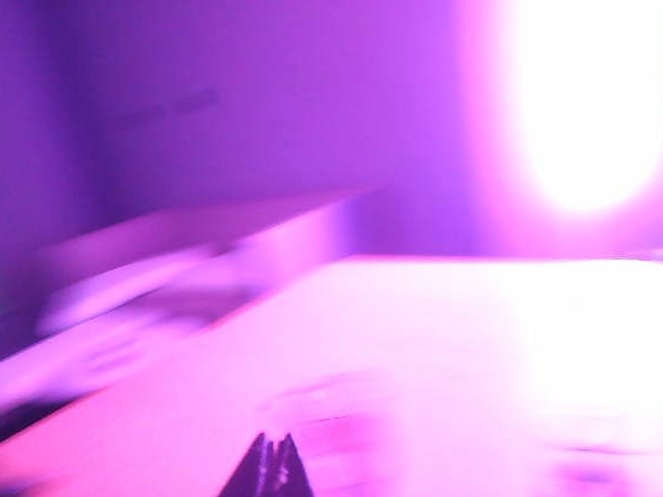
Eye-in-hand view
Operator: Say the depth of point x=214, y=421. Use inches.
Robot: I'd say 27.3 in.
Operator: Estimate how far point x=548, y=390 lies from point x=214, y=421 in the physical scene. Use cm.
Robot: Somewhere around 41.3 cm.
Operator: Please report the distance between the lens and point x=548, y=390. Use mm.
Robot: Around 602 mm.
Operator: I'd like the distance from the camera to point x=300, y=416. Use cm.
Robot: Estimated at 50.5 cm.
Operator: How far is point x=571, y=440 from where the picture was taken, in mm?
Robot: Roughly 517 mm.
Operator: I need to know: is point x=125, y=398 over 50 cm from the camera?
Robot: yes
